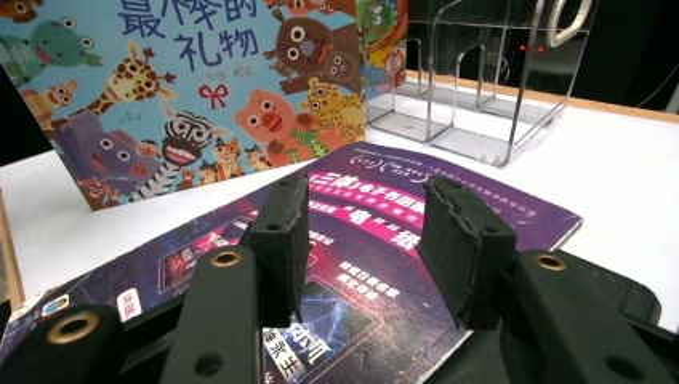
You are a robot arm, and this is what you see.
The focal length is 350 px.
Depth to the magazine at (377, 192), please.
21.8 cm, roughly.
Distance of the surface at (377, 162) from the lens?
I'd say 25.3 cm.
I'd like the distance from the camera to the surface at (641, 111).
Looks like 36.6 cm.
